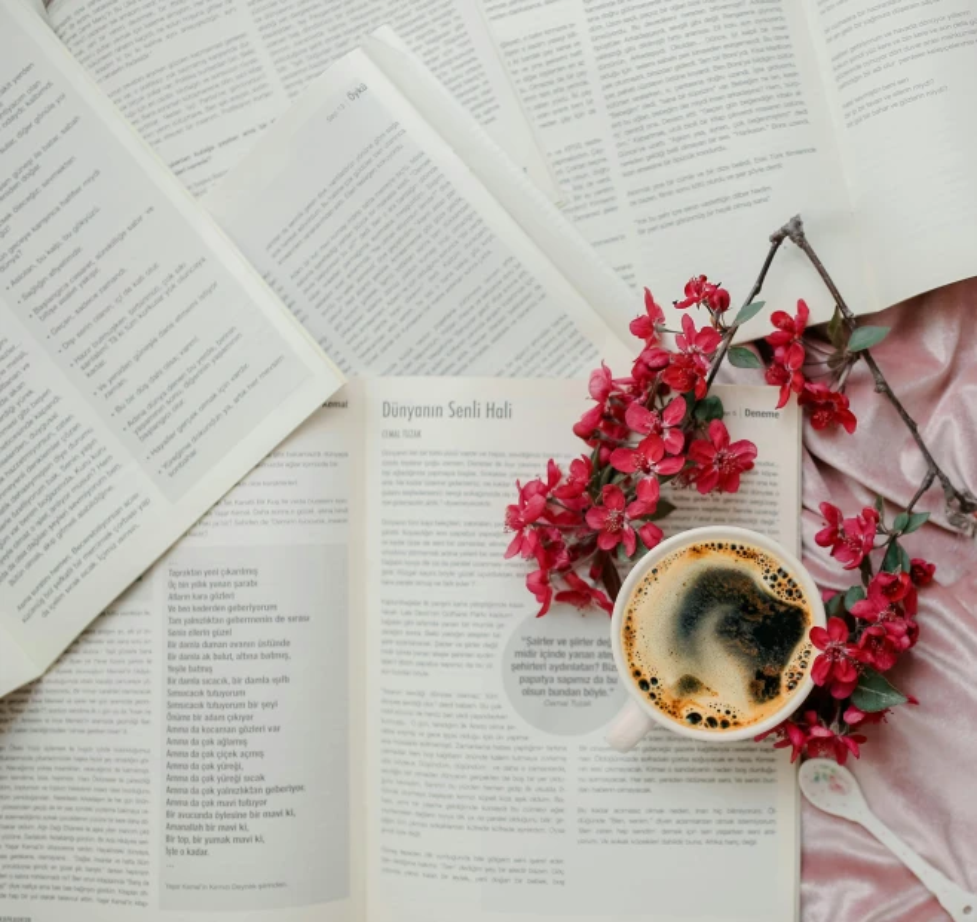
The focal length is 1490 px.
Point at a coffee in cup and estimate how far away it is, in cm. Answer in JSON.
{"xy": [719, 634], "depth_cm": 56.7}
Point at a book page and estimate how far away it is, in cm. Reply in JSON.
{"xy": [407, 242], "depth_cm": 61.2}
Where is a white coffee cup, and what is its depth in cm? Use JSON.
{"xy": [646, 710], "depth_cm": 55.9}
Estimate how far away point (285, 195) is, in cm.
61.4
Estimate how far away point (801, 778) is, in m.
0.599
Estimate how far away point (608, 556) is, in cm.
59.1
